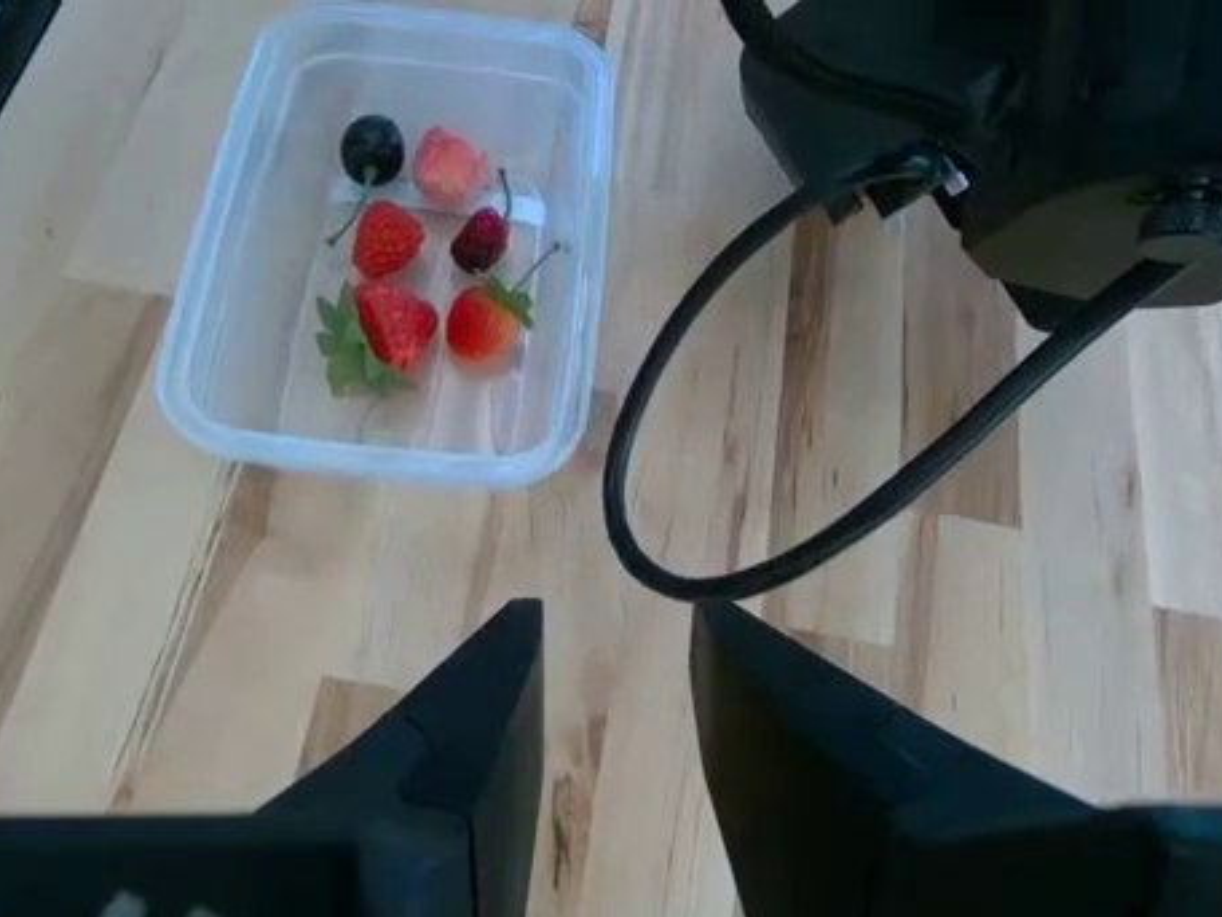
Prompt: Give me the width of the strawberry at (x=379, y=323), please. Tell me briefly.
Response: The width of the strawberry at (x=379, y=323) is 4.1 centimeters.

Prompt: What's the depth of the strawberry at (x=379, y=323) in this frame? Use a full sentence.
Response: In this image, the depth of the strawberry at (x=379, y=323) is roughly 29.1 centimeters.

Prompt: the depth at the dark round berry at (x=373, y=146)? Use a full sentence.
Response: The dark round berry at (x=373, y=146) sits 31.8 centimeters from the camera.

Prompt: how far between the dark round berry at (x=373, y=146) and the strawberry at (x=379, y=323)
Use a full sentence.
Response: A straight line from the dark round berry at (x=373, y=146) to the strawberry at (x=379, y=323) would be 7.6 centimeters long.

